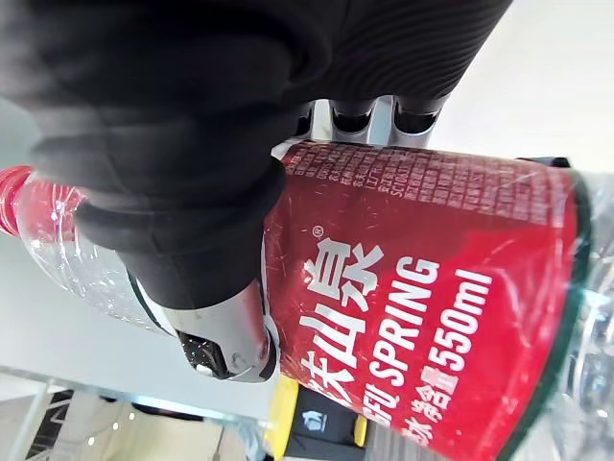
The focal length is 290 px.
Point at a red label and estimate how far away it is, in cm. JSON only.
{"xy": [418, 264], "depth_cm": 7.0}
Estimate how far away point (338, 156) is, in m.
0.091
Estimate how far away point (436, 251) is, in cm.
6.9
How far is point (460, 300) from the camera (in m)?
0.066
